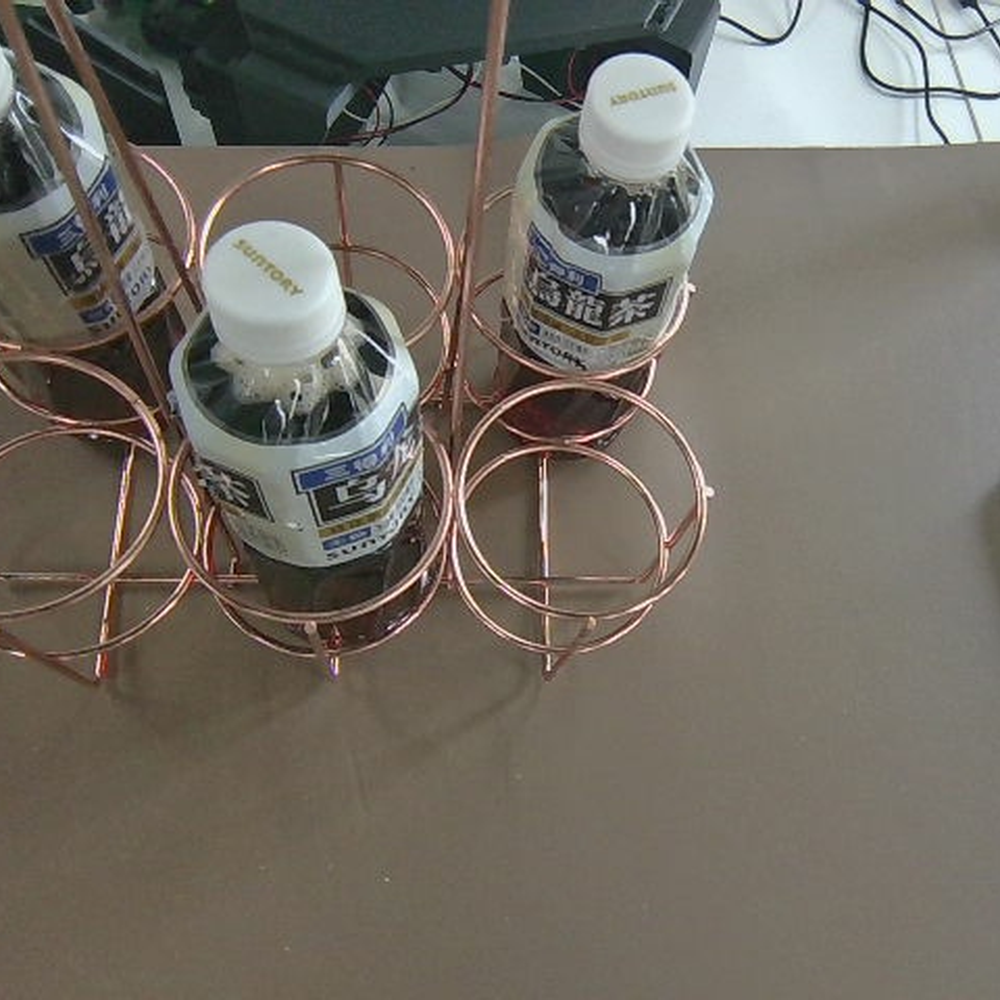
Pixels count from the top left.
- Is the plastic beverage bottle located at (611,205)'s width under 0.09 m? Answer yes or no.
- yes
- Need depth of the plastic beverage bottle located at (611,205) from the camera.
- 0.284 m
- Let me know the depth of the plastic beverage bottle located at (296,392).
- 0.241 m
